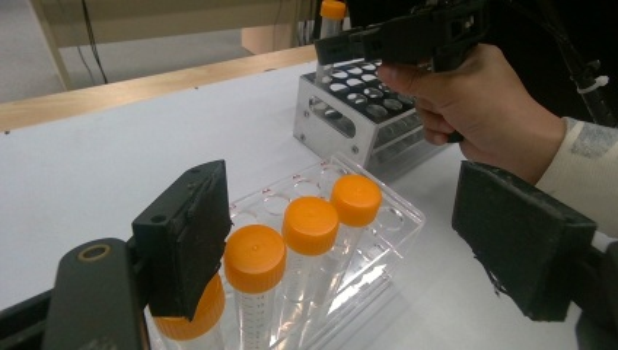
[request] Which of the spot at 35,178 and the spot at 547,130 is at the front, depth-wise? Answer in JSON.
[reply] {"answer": "spot at 547,130"}
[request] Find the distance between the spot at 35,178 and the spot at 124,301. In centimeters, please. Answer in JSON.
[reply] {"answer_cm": 30.6}
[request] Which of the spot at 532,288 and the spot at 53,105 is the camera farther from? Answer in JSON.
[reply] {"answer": "spot at 53,105"}
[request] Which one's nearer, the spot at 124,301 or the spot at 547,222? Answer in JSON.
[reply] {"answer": "spot at 124,301"}
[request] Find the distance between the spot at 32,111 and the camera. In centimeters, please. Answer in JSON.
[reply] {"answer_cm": 37.3}
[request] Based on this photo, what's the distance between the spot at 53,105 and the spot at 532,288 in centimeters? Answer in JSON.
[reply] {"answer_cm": 49.9}
